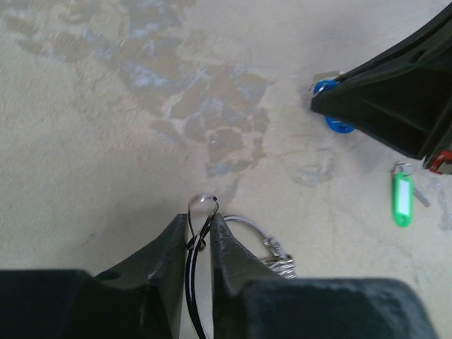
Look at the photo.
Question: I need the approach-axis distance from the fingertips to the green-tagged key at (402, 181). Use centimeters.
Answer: About 8.3 centimeters

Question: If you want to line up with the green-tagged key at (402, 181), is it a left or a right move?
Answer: Right

